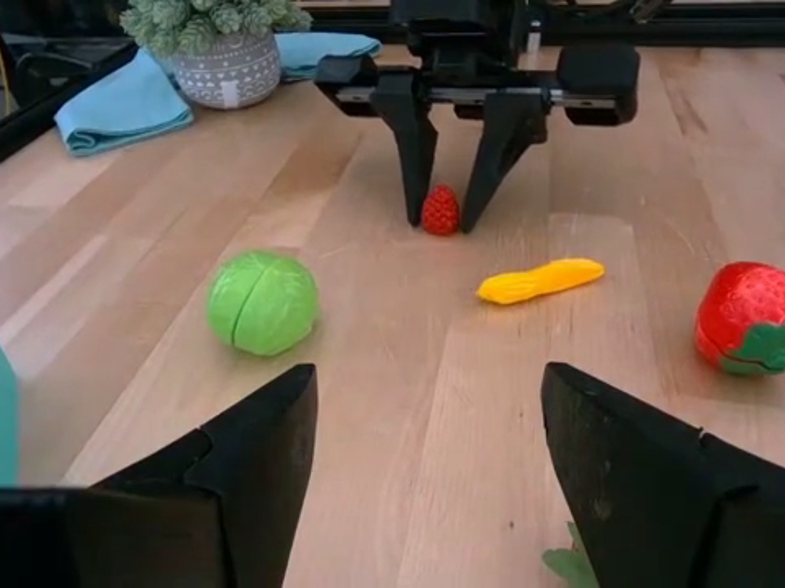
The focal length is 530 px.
Which direction, left or right, in the image should the green cabbage-like ball be carried to place it onto the red strawberry at (761, 311)?

right

Drawing a vertical divider line midway between the green cabbage-like ball and the red strawberry at (761, 311), which side of it is the green cabbage-like ball on, left or right?

left

